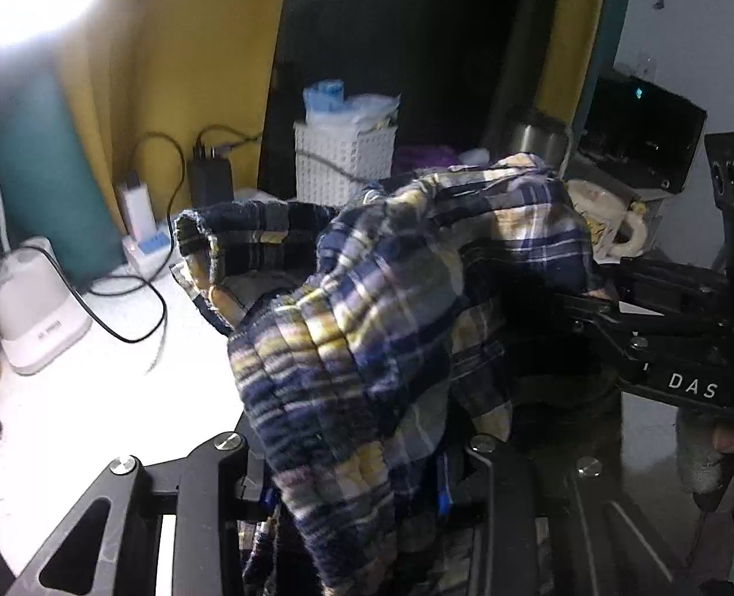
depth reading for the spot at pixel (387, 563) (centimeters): 8
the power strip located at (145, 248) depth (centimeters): 32
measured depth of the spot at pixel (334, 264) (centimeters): 8
